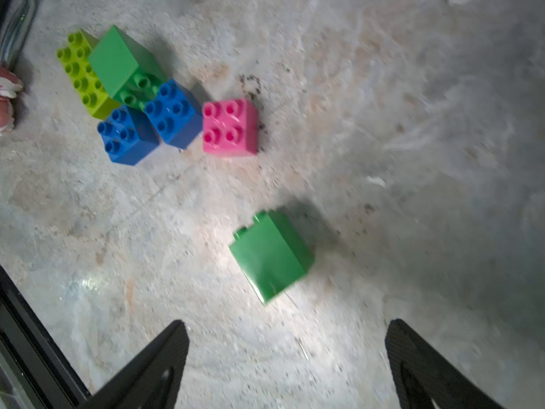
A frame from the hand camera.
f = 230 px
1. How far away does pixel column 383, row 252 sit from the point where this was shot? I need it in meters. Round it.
0.14 m
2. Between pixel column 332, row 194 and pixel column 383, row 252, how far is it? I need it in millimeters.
47 mm
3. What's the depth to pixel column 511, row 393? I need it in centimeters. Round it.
12 cm
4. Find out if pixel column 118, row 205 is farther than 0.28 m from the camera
No
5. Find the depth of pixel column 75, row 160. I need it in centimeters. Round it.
22 cm
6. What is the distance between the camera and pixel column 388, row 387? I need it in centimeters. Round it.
14 cm
